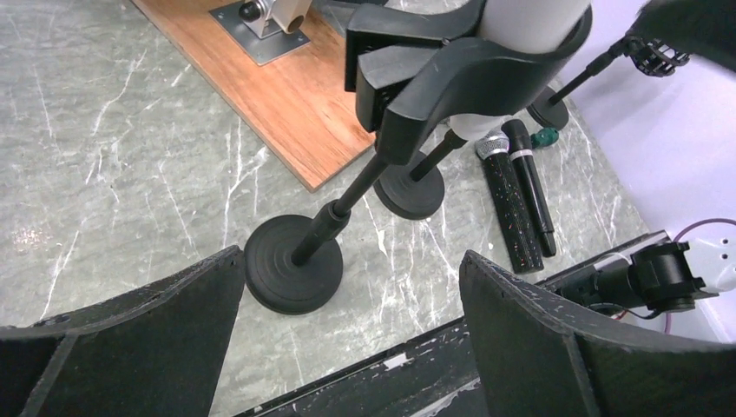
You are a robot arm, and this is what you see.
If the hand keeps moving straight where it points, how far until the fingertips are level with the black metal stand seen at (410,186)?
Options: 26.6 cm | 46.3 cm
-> 26.6 cm
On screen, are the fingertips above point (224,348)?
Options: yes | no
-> yes
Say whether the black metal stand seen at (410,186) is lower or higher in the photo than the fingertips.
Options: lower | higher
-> higher
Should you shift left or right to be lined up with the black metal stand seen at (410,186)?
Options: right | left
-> right
